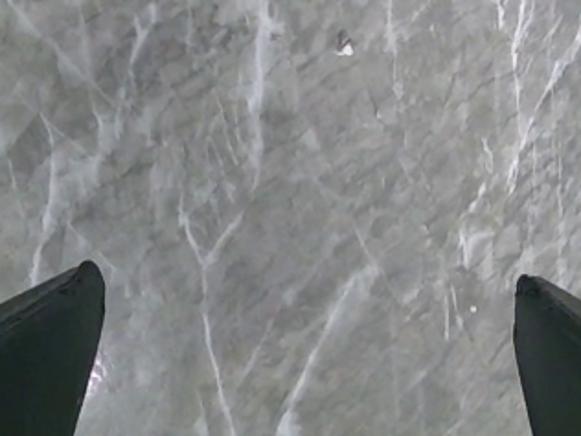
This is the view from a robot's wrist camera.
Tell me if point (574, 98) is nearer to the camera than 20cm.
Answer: Nope.
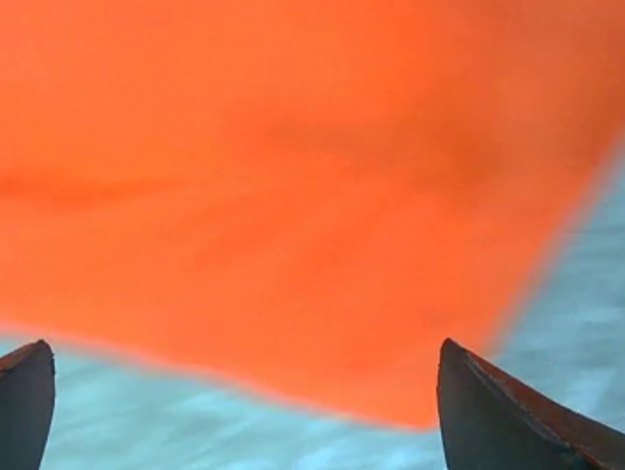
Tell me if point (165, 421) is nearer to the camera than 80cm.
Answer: Yep.
